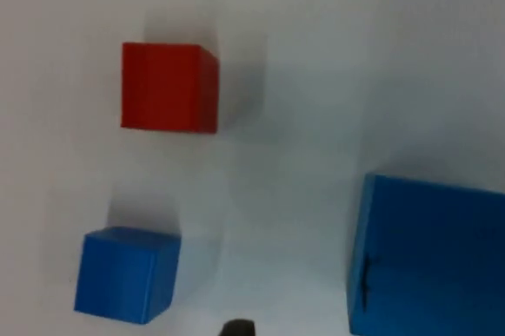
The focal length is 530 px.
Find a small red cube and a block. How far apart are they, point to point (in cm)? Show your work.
Small red cube: pixel (169, 79), depth ≈ 21.0 cm
Block: pixel (439, 270), depth ≈ 17.9 cm
Difference across the image ≈ 12.1 cm
Depth difference = 21.0 - 17.9 = 3.1 cm
Total distance = √(difference across the image² + depth difference²) = √(12.1² + 3.1²) = 12.5 cm
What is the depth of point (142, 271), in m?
0.212
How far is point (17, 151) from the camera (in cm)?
24.8
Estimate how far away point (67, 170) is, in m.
0.246
